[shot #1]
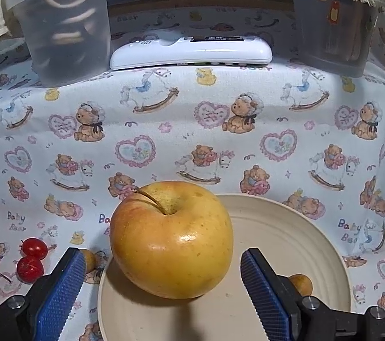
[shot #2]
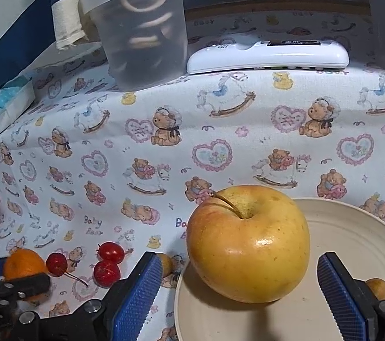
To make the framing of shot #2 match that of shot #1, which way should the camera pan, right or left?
right

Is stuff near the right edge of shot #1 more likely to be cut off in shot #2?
yes

